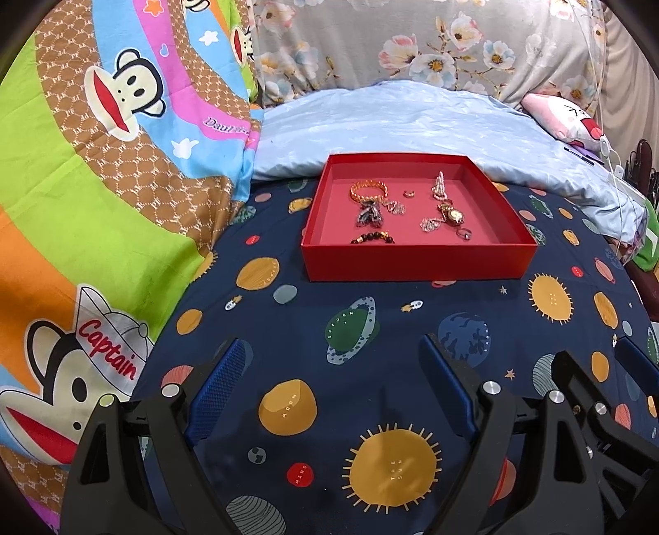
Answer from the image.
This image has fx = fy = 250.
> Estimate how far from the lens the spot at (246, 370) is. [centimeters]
19.6 centimeters
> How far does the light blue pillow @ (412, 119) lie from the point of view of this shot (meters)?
0.576 meters
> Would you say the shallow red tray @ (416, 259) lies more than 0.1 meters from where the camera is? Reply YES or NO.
YES
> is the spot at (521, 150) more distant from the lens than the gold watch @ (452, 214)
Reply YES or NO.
YES
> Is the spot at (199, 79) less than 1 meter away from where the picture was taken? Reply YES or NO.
YES
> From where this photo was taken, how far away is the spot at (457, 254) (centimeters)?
21.2 centimeters
